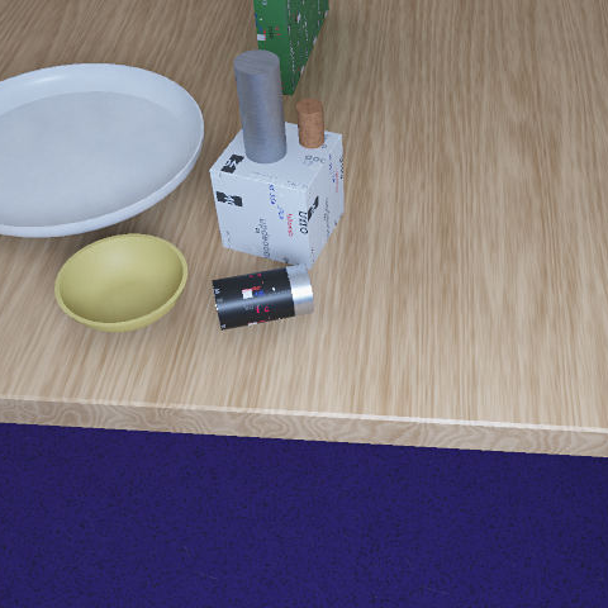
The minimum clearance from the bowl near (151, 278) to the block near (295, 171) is 3.7 cm.
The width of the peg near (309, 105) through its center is 1.8 cm.
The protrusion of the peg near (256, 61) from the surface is 6.8 cm.
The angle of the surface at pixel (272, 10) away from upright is 0 degrees.
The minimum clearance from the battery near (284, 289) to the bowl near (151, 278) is 1.6 cm.
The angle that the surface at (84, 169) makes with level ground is 0 degrees.
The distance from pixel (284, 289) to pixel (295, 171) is 7.9 cm.
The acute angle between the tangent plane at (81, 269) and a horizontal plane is 61 degrees.
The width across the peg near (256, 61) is 2.8 cm.
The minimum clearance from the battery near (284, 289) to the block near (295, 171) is 1.8 cm.
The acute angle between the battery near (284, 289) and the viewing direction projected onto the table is 82 degrees.
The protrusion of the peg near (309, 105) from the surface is 2.8 cm.
